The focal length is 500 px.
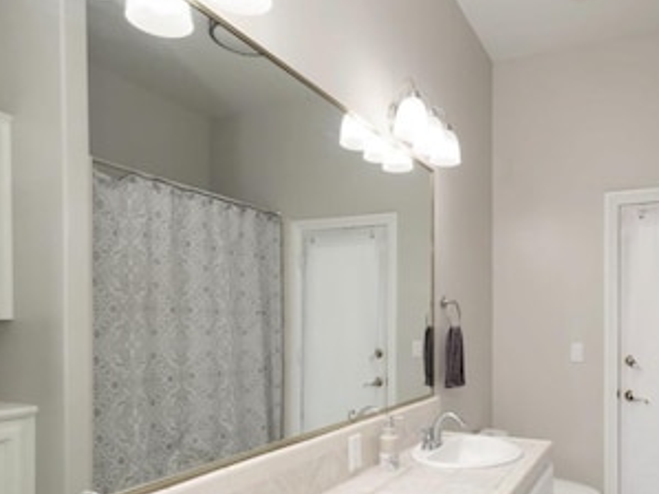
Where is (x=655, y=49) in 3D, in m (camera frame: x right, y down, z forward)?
(1.72, -1.03, 2.50)

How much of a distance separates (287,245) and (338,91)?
55cm

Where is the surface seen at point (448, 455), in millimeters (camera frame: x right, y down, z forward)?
(451, 787, 1741)

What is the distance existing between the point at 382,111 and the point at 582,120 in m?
1.42

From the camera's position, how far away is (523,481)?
1331mm

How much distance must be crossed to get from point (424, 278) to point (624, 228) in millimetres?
1289

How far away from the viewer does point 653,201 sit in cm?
238

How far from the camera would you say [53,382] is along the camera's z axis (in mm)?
934

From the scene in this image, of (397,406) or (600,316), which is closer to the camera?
(397,406)

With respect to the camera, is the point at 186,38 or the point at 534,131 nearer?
the point at 186,38

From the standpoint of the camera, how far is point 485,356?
2.65 m

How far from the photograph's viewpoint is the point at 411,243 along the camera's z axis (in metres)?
1.97

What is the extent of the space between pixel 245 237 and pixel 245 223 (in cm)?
3

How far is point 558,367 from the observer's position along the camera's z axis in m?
2.53

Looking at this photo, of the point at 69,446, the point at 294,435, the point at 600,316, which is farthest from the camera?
the point at 600,316

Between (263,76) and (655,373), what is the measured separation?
7.52 ft

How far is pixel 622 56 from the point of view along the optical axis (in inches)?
102

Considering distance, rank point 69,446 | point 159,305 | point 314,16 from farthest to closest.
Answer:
1. point 314,16
2. point 159,305
3. point 69,446

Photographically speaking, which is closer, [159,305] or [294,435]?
[159,305]

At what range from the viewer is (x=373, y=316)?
1748 millimetres

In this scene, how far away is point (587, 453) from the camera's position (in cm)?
237

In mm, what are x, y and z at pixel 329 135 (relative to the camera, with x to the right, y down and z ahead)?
(29, -318, 1631)

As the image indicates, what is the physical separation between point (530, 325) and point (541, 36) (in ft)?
5.13
